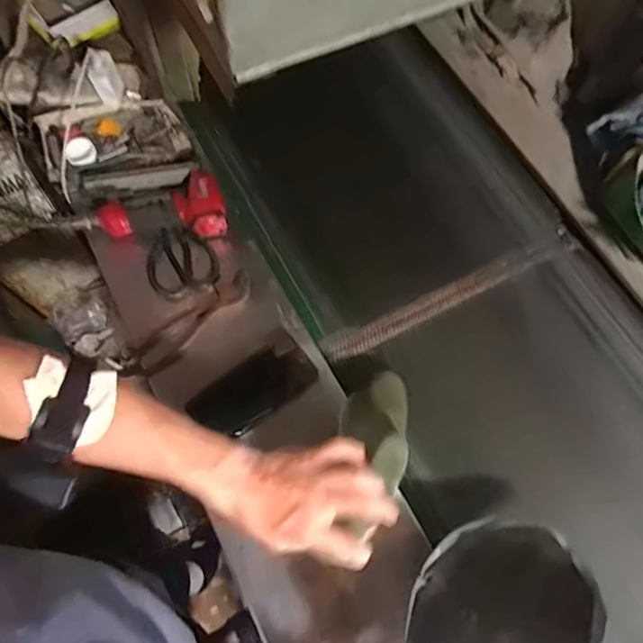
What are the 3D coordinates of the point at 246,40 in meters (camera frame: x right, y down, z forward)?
(-0.055, -0.206, 0.371)

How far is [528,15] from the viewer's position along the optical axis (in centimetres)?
100.7

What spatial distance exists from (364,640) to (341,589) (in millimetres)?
59

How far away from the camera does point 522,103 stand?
0.952 m

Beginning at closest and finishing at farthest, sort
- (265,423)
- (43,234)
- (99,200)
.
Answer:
(265,423) → (99,200) → (43,234)

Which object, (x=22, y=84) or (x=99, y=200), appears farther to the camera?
(x=22, y=84)

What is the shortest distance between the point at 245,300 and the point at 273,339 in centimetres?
7.5

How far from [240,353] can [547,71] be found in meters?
0.770

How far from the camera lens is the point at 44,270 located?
1.144 m

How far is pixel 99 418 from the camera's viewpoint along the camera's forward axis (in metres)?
0.406

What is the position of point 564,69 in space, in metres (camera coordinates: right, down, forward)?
(0.445, -0.462, 0.927)

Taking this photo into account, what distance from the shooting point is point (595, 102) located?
0.887m

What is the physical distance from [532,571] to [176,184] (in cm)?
74.3

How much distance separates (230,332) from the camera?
70.6cm

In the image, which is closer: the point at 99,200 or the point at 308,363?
the point at 308,363

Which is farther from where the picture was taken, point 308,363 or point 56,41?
point 56,41

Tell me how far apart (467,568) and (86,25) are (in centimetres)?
127.1

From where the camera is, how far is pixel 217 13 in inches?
13.38

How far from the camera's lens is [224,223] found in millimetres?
774

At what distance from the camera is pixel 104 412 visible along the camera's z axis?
1.336ft

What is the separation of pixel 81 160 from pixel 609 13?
938mm

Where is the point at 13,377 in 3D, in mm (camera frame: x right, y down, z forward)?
(-231, 42, 379)

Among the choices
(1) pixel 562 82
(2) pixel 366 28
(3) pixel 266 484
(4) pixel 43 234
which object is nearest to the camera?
(2) pixel 366 28
